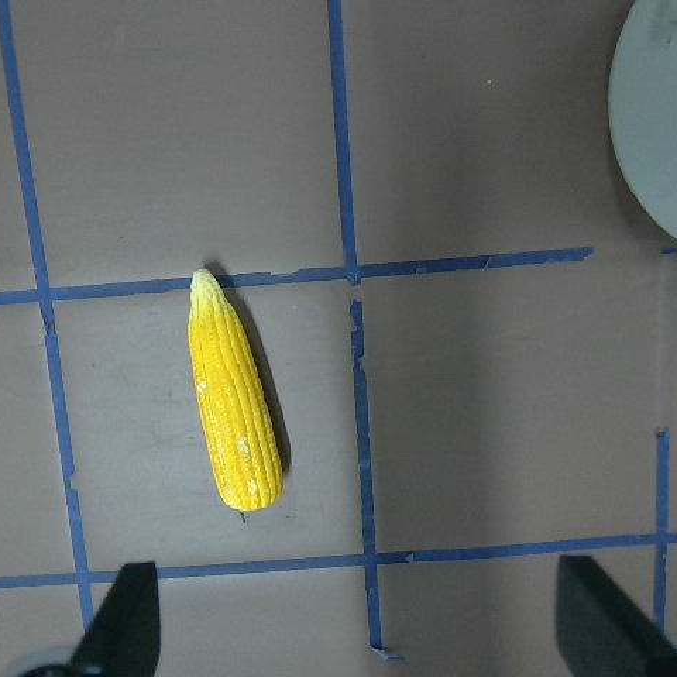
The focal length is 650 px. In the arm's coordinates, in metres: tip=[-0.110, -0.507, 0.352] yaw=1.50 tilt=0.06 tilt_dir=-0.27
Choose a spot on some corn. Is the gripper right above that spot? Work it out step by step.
Corn: pixel (246, 464)
Going straight down, the gripper lands at: (322, 340)
Offset right in the picture ~ -0.061 m
Offset up in the picture ~ -0.093 m
Picture right, in the arm's axes = (cos(yaw), sin(yaw)) = (cos(1.50), sin(1.50)) = (0.071, 0.997)
Picture up, in the arm's axes = (-sin(yaw), cos(yaw)) = (-0.997, 0.071)
Move = offset right * picture right + offset up * picture up = -0.061 * (0.071, 0.997) + (-0.093) * (-0.997, 0.071) = (0.088, -0.067) m
New position = tip + move = (-0.110, -0.507) + (0.088, -0.067) = (-0.022, -0.574) m
Length of the move = sqrt(0.088**2 + (-0.067)**2) = 0.111 m
Lined up (within 0.02 m)? 0.111 >= 0.02, so no
